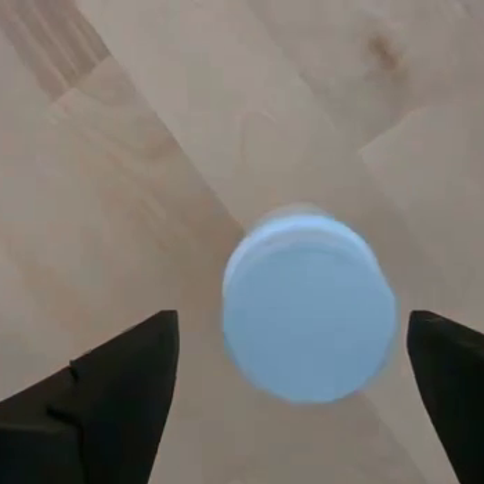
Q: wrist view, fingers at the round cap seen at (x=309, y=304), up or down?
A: The gripper should go up.
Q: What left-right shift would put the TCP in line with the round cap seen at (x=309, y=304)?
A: It's 0.002 metres to the right.
